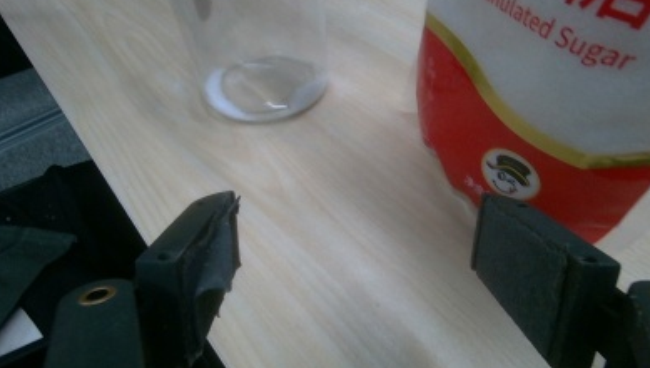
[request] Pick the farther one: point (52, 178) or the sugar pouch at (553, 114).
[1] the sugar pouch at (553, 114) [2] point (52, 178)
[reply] [2]
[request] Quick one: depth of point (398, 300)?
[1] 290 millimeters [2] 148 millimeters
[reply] [2]
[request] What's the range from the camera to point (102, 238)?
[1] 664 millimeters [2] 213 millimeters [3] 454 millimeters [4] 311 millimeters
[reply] [4]
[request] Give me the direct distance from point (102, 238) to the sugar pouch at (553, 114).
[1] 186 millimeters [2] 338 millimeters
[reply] [2]
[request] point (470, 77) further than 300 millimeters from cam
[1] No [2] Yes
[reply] [1]
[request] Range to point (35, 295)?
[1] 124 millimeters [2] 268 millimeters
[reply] [2]
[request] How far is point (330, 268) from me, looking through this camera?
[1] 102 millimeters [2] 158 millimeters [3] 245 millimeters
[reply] [2]
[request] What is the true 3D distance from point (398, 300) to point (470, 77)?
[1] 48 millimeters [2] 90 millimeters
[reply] [2]
